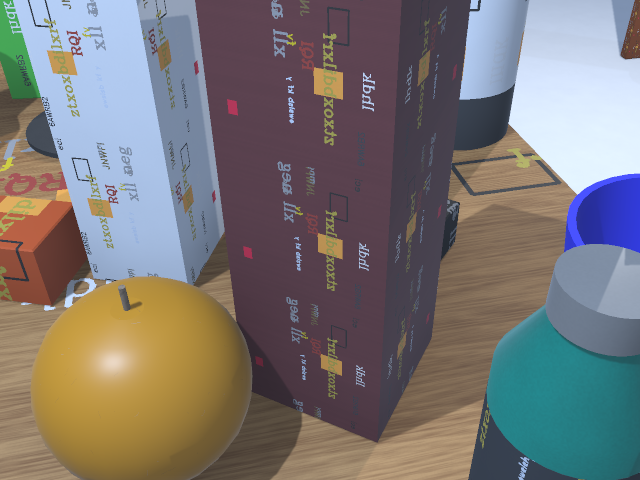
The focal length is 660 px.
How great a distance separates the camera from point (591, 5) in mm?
2720

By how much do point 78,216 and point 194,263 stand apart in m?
0.06

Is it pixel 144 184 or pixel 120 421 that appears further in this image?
pixel 144 184

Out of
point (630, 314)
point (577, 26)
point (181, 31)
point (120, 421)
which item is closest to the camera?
point (630, 314)

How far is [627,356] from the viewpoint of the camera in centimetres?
17.0

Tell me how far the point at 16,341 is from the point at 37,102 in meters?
0.29

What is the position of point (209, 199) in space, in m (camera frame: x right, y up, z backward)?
(-0.062, 0.023, -0.371)

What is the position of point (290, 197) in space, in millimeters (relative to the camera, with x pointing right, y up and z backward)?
(-10, 14, -224)

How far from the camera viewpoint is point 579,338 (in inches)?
6.67

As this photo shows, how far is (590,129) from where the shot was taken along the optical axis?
1.86m

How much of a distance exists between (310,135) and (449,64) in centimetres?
5.8

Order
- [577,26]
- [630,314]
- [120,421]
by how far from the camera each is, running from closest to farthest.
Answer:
[630,314], [120,421], [577,26]

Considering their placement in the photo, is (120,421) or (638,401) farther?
(120,421)

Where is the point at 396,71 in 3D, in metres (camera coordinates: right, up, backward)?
(0.021, 0.046, -0.180)

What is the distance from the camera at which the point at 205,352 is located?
23.4 centimetres

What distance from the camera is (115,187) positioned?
326mm

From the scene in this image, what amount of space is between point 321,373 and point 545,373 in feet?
0.36

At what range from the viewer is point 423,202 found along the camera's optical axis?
0.796 feet

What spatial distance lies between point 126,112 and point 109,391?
0.14 m

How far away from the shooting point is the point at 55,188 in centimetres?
44.7

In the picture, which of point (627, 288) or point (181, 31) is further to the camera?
point (181, 31)

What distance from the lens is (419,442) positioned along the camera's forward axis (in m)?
0.28

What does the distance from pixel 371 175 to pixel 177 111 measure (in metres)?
0.15
